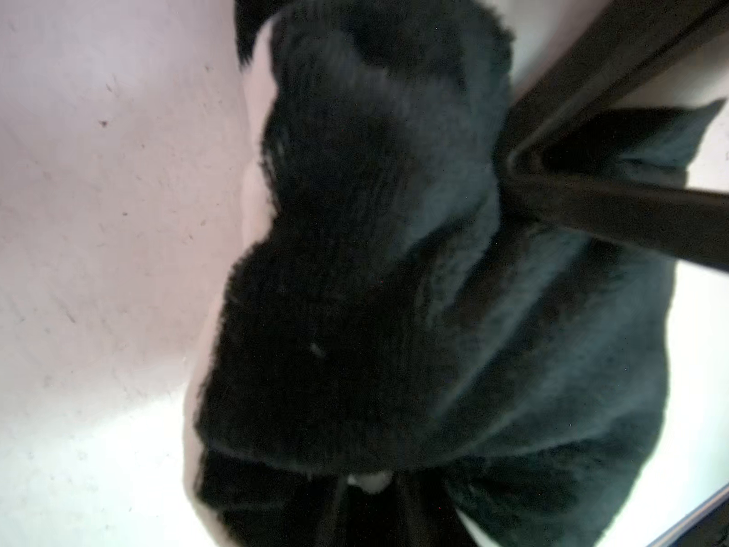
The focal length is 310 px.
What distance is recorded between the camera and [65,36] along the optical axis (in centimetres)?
8.5

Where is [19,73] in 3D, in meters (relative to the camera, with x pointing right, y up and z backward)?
(-0.095, 0.051, -0.084)

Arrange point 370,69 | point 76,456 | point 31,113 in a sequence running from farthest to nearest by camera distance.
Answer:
point 76,456, point 31,113, point 370,69

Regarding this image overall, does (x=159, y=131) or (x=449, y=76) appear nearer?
(x=449, y=76)

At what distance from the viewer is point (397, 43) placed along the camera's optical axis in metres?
0.06

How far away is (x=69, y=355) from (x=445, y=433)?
0.12 m

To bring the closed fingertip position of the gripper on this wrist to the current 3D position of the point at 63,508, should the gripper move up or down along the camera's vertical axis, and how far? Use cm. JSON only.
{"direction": "down", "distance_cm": 2.9}

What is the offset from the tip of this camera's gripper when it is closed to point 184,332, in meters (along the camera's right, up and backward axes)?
(-0.065, 0.029, -0.014)

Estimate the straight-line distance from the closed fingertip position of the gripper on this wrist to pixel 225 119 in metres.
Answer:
0.11

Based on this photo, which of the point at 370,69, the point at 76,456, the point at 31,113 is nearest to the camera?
the point at 370,69

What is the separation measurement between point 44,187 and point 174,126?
1.57 inches

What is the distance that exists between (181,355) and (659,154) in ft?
0.51

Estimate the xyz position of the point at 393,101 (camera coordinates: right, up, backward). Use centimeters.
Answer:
(0.6, 3.3, -6.2)

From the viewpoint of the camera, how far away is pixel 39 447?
10.4 cm

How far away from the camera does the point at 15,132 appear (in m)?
0.09

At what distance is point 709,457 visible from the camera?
0.799 feet

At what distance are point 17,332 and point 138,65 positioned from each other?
8.5 cm

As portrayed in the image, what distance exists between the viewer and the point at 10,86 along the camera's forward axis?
0.276 ft

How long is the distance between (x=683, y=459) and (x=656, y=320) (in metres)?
0.25

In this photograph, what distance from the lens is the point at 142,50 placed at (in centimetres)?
9.0

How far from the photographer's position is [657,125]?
73 mm

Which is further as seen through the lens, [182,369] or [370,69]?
[182,369]

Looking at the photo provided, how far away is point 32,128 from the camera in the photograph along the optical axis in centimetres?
8.7

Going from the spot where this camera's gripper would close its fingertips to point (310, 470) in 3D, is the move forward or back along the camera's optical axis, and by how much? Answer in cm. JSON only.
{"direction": "back", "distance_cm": 3.1}

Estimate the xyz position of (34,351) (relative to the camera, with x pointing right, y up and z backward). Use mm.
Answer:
(-105, -23, -98)

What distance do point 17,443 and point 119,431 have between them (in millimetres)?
28
